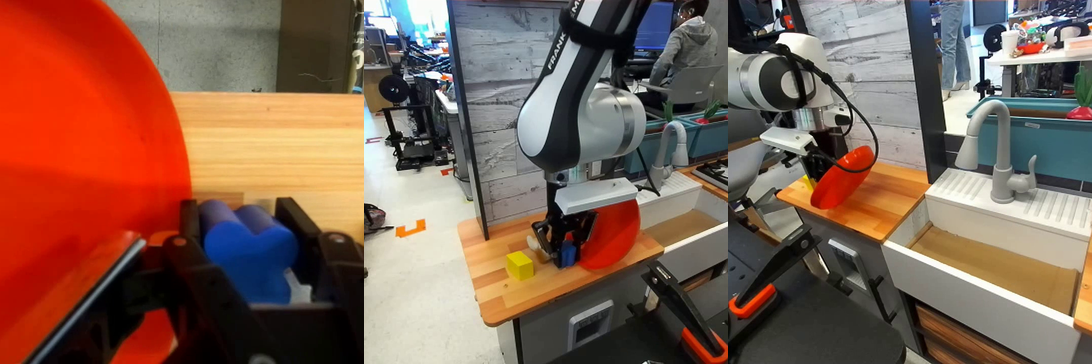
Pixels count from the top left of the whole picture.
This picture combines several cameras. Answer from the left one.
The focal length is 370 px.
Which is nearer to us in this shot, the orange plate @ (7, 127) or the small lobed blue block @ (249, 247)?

small lobed blue block

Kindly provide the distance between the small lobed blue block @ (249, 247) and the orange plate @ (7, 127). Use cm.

11.7

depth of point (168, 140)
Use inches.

6.6

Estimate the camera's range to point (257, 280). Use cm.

13.6

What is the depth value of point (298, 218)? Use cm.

14.6

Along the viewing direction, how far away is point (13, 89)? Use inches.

6.4

